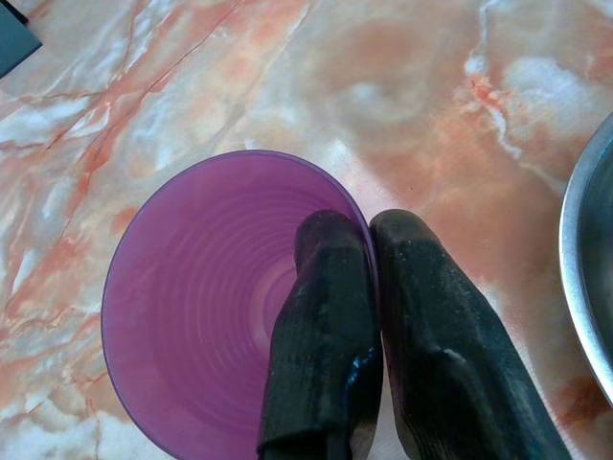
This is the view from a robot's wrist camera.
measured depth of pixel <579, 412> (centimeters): 12.8
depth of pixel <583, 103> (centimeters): 18.2
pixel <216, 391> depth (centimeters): 12.4
